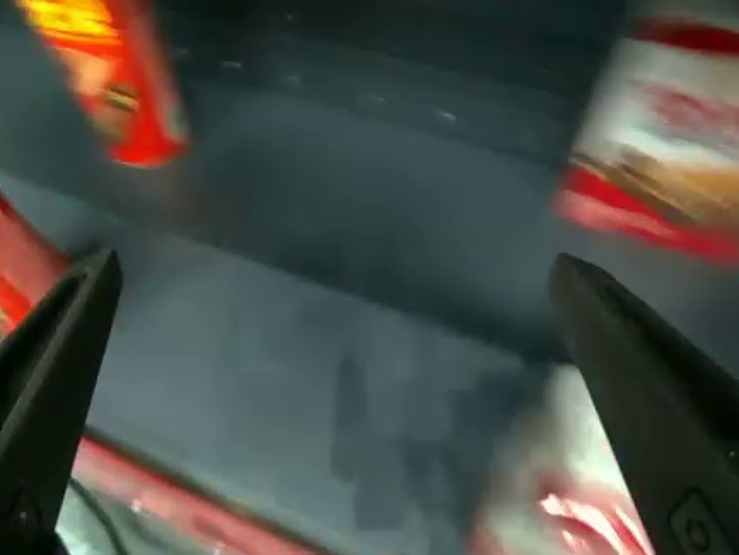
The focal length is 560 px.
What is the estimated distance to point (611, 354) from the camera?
0.347ft

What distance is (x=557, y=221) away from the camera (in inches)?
15.65

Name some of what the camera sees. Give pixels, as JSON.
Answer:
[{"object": "wafer box", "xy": [721, 140]}]

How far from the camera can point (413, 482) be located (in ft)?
0.984

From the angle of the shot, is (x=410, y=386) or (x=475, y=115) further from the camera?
(x=475, y=115)

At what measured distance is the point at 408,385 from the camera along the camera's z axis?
331mm

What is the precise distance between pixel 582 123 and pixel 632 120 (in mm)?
69

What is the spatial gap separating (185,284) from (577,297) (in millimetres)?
300

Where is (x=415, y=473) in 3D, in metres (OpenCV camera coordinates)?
(0.024, 0.105, 0.302)

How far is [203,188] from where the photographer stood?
412 millimetres

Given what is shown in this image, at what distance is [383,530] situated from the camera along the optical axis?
28.6cm

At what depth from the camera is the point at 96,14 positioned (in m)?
0.337

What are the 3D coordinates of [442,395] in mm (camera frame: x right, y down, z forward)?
(41, 68, 328)

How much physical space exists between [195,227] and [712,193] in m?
0.335

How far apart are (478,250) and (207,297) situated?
0.600 feet

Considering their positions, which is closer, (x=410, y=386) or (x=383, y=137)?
(x=410, y=386)

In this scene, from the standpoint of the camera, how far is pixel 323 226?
0.394 m
